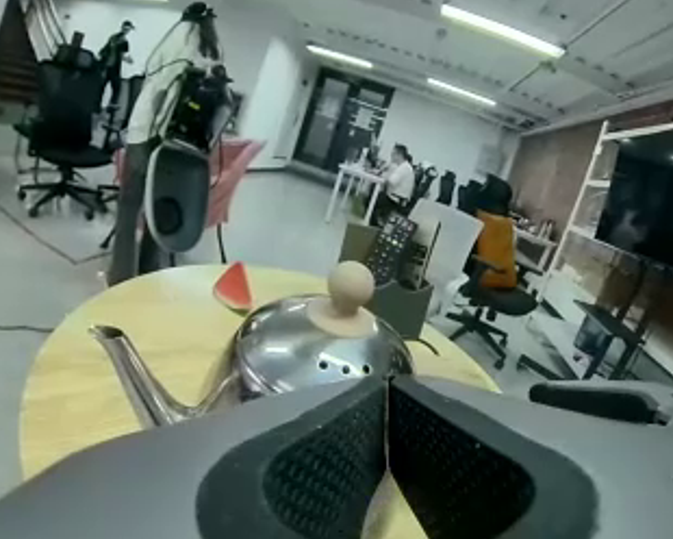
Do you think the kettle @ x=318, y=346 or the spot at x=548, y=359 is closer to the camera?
The kettle @ x=318, y=346.
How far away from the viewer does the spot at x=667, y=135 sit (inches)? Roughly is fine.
44 inches.
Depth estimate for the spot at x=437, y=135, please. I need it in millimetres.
4952 millimetres.
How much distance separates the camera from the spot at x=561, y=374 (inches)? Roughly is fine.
77 inches.
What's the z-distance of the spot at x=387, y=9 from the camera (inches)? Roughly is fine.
123 inches.
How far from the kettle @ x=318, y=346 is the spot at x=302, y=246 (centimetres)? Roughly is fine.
292 centimetres.
